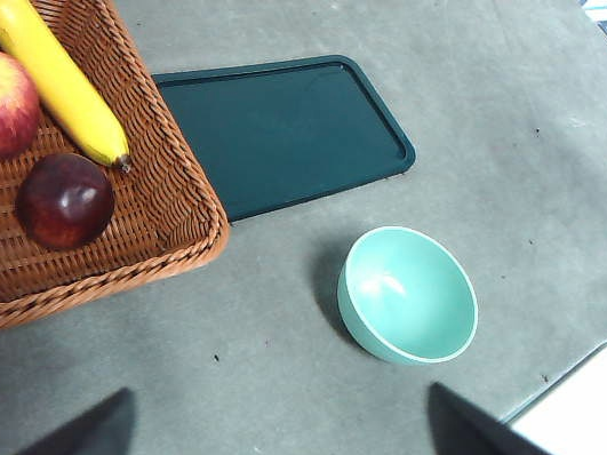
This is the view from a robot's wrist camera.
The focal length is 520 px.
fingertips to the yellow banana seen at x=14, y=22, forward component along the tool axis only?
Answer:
Approx. 12.6 in.
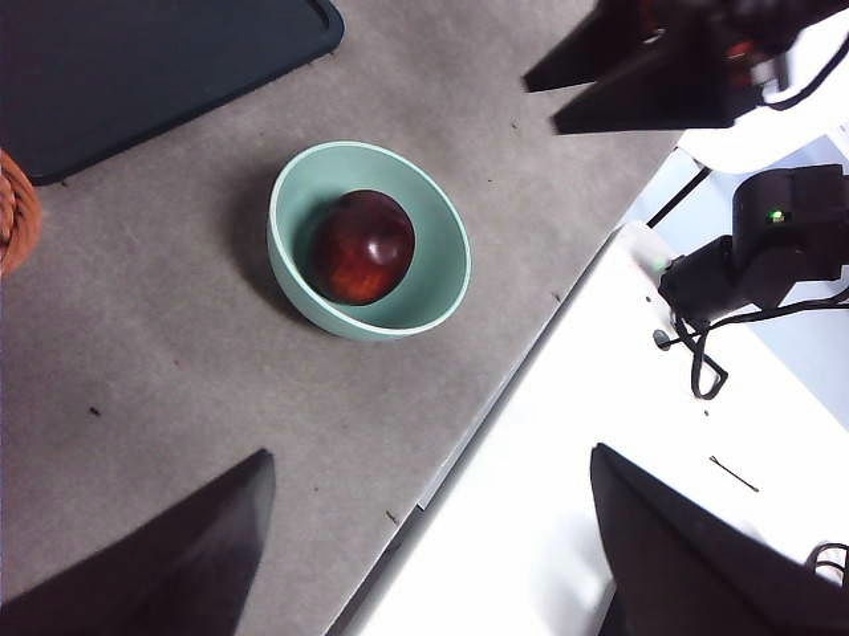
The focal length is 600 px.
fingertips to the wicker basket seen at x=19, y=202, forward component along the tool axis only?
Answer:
Approx. 5.3 in.
